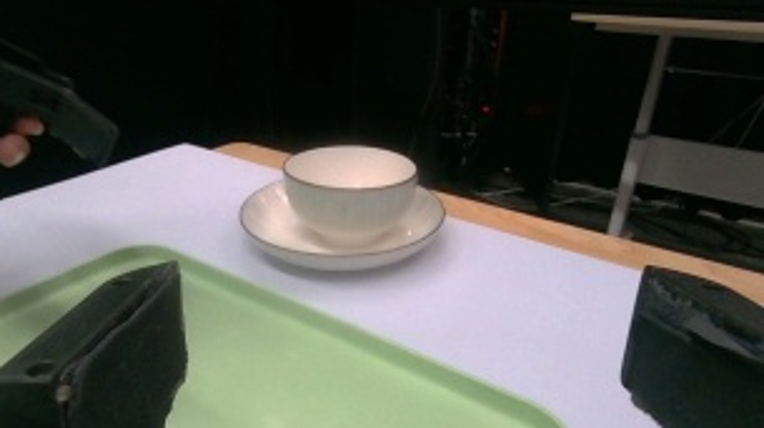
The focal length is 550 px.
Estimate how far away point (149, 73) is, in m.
1.28
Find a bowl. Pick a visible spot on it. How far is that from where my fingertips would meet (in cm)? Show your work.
Where the fingertips would meet: at (392, 299), depth ≈ 11.2 cm
Bowl: at (334, 191), depth ≈ 41.7 cm
Forward = object depth - fingertip depth = 41.7 - 11.2 = 30.5 cm
Right of the fingertips ≈ -2.1 cm
Down from the fingertips ≈ -6.4 cm
Straight-line distance = √(forward² + right² + down²) = √(30.5² + (-2.1)² + (-6.4)²) = 31.2 cm
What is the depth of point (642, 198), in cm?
208.6
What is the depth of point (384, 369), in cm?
34.0
